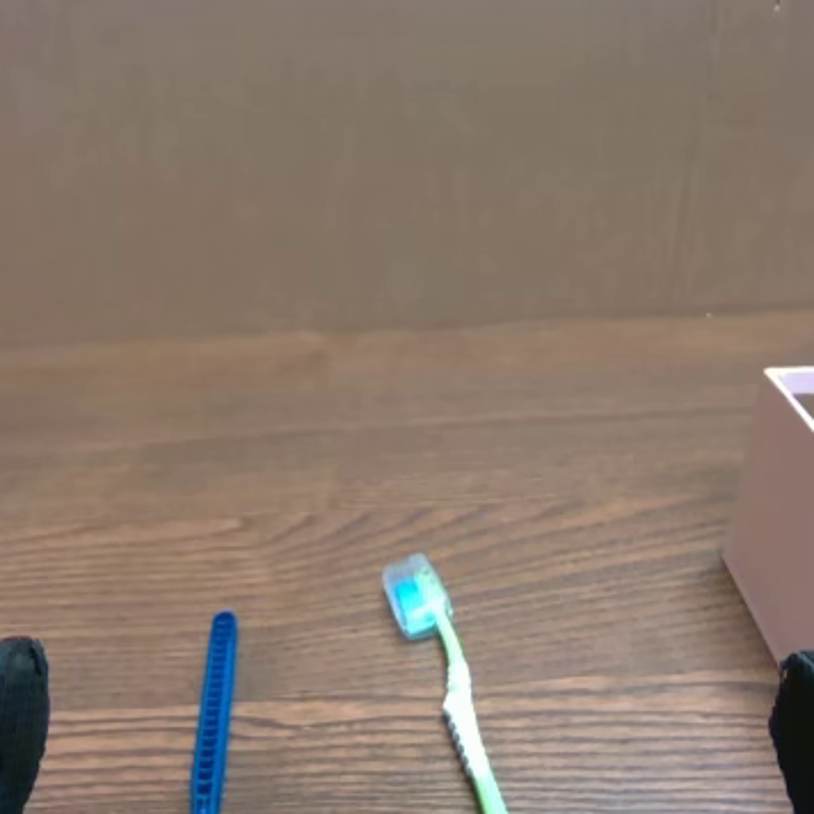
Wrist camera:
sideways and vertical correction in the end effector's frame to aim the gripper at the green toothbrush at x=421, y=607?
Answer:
Right by 0.3 cm; down by 14.4 cm.
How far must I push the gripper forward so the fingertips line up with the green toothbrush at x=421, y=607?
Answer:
18.1 cm.
